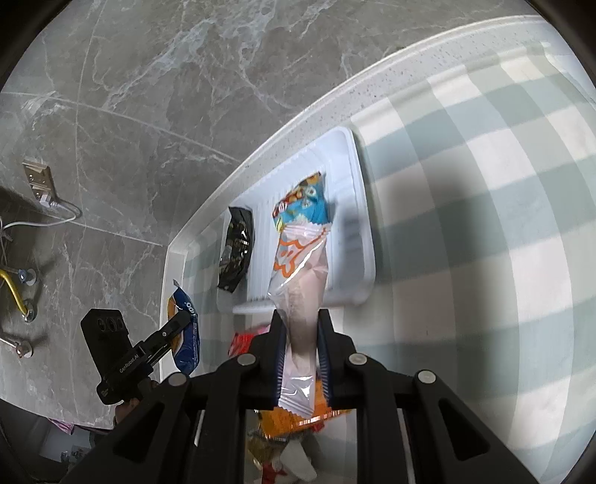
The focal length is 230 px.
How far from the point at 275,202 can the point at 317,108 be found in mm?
155

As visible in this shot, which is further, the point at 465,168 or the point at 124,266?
the point at 124,266

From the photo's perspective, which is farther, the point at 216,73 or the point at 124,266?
the point at 124,266

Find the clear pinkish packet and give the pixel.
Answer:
[302, 276]

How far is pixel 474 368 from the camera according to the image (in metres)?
0.117

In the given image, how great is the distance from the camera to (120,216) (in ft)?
1.414

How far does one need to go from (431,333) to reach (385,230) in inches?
3.97

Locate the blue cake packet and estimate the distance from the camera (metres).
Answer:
(186, 335), 0.231 metres

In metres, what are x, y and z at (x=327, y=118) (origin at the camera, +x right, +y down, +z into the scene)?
(0.035, -0.167, 0.238)

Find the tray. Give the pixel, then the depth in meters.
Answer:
[363,223], 0.183 meters

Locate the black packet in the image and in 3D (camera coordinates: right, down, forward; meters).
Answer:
[237, 250], at (-0.096, -0.010, 0.346)

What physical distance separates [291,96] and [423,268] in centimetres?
23.3

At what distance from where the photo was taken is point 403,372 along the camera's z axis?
158 millimetres

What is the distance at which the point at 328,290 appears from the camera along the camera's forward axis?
0.742 feet

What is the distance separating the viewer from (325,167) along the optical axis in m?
0.271

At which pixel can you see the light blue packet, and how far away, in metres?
(304, 205), 0.228 metres

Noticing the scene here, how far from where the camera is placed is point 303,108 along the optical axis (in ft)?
0.781

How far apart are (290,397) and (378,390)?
71mm

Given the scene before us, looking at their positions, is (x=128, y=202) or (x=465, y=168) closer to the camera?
(x=465, y=168)

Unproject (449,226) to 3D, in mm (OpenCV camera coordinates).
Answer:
(123, -25, 155)

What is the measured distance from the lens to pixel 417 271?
170 millimetres

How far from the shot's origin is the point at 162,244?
61.8 cm
